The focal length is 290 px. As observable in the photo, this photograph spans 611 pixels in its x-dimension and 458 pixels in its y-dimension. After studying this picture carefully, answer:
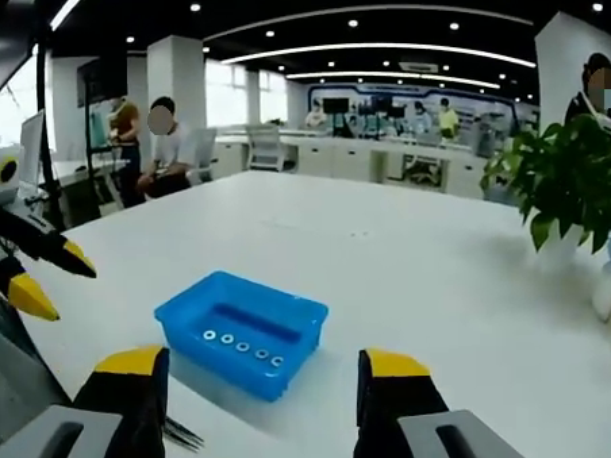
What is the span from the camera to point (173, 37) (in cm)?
299.9

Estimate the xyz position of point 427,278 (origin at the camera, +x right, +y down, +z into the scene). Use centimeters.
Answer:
(22.1, 9.0, 47.5)

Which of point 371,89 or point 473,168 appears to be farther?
point 371,89

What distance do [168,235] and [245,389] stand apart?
1.509ft

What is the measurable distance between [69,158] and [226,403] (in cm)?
467.3

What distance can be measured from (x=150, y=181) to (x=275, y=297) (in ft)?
6.33

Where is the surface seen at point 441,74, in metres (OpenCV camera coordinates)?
(2.962, -3.090, 4.851)

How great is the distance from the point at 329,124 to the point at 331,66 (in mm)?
1411

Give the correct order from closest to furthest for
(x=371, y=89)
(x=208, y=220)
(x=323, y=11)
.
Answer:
(x=208, y=220), (x=323, y=11), (x=371, y=89)

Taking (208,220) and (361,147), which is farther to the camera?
(361,147)

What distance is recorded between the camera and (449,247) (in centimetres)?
59.3

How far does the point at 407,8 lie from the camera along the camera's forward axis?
273.7 centimetres

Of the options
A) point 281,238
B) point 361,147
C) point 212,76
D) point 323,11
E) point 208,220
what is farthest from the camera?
point 212,76

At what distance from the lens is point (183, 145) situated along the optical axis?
2.01 m

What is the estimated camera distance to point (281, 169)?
3.08m

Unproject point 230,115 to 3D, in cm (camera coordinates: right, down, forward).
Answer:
(-150.5, -235.3, 543.2)

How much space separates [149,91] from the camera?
347.8 cm

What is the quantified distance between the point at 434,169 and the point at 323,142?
8.879ft

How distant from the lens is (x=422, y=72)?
4972 millimetres

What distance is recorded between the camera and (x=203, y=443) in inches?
7.46

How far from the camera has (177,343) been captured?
285 millimetres

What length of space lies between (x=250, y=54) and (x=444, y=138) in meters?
3.99

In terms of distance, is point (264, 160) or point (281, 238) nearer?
point (281, 238)
